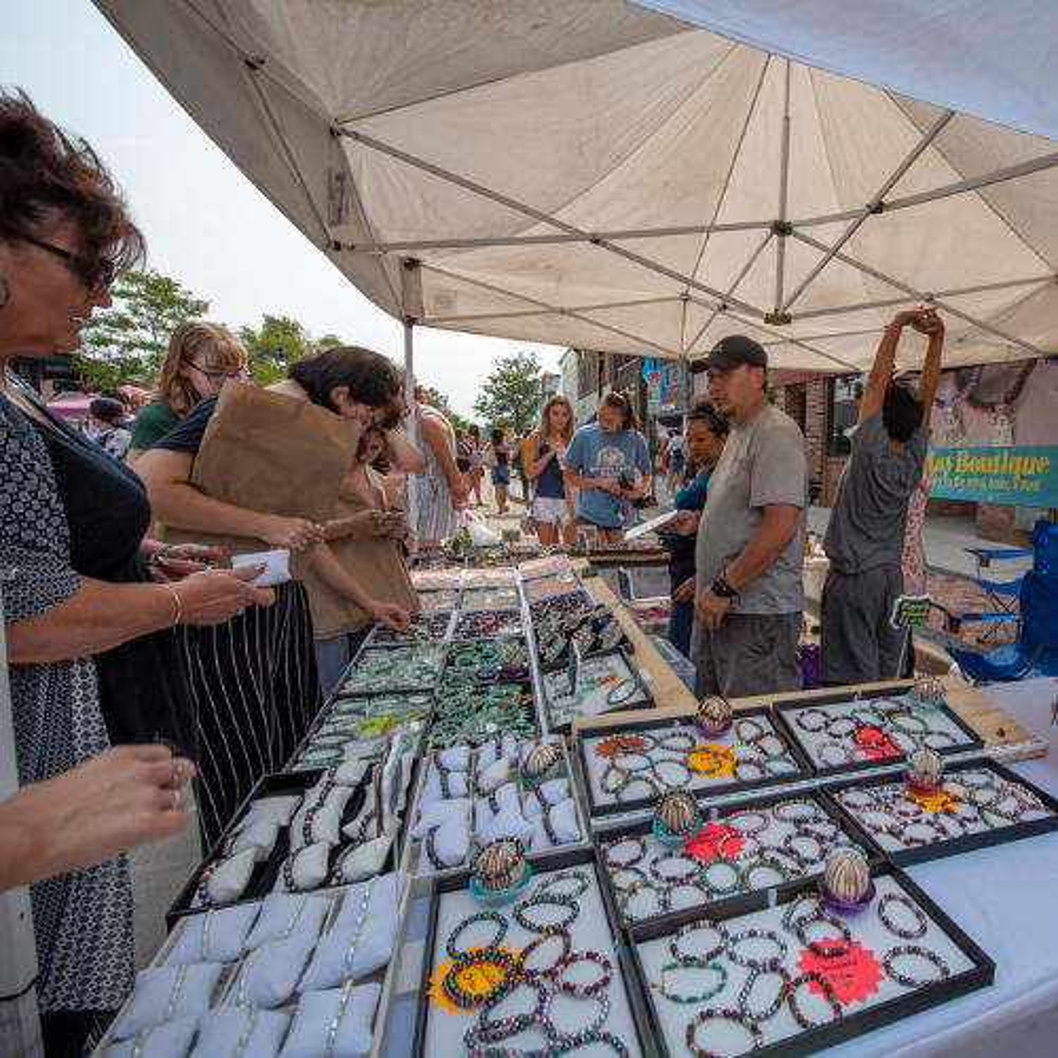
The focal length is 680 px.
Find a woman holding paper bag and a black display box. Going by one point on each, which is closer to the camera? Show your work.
Woman holding paper bag: at (259, 508), depth ≈ 145.2 cm
Black display box: at (728, 809), depth ≈ 113.8 cm
Compare the depths: 113.8 < 145.2
Closer to the camera: black display box
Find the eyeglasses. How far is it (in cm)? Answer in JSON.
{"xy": [85, 267], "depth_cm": 86.0}
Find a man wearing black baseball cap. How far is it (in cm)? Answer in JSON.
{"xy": [750, 534], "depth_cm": 190.3}
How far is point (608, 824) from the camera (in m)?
1.096
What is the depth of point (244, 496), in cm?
141.9
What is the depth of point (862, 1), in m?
0.726
